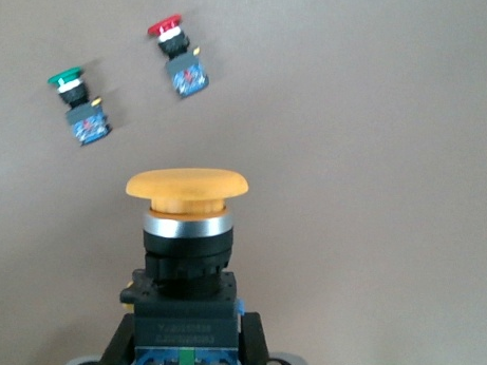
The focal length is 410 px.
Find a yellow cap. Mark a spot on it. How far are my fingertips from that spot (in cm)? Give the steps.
Where the fingertips would meet: at (190, 333), depth ≈ 16.4 cm
Yellow cap: at (179, 191), depth ≈ 12.5 cm
Ahead = object depth - fingertip depth = 12.5 - 16.4 = -3.9 cm
Right of the fingertips ≈ -0.1 cm
Down from the fingertips ≈ -5.8 cm
Total distance = √(ahead² + right² + down²) = √((-3.9)² + (-0.1)² + (-5.8)²) = 7.0 cm
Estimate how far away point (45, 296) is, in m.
0.532
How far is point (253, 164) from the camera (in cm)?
47.9
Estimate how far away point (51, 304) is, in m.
0.535
